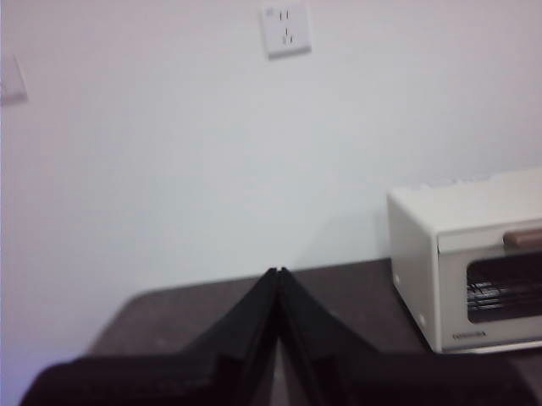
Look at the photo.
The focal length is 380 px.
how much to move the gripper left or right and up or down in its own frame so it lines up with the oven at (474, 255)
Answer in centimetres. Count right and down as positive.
[23, 15]

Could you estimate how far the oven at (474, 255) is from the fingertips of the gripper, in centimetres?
41

